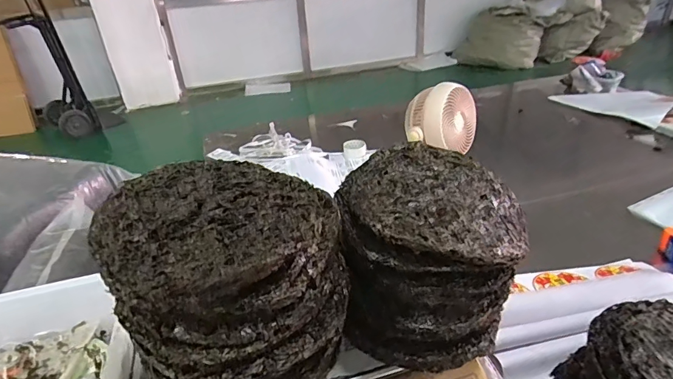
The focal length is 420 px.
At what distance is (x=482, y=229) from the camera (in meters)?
0.419

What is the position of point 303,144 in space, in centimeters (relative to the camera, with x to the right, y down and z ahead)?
(-12.7, -17.4, 162.3)

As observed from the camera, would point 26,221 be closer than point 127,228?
No

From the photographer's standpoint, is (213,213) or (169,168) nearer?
(213,213)

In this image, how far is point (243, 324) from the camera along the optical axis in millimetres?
337

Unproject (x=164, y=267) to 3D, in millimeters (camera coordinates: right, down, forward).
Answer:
(-133, 60, 325)

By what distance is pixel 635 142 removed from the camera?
167.3 cm

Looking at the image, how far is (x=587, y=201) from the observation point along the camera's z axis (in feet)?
4.140

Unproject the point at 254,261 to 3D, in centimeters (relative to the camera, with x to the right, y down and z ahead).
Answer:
(-6.2, 5.5, 32.2)

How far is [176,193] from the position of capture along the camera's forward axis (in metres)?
0.412

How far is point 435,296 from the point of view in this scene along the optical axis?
417mm

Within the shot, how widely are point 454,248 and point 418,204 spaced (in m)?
0.072

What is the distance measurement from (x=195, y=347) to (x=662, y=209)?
1367mm

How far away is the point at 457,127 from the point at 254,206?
3.147 ft

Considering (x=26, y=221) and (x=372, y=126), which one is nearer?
(x=26, y=221)

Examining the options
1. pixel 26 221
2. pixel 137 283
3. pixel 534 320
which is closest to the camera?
pixel 137 283

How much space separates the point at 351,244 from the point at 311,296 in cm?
8.7

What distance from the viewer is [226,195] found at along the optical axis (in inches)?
16.22

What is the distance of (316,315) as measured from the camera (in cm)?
37.4

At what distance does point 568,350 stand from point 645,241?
64.6 cm

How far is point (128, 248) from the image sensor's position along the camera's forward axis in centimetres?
35.3

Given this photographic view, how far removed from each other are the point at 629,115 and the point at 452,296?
1.789 meters

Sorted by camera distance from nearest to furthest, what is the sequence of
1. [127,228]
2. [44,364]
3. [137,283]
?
1. [137,283]
2. [127,228]
3. [44,364]
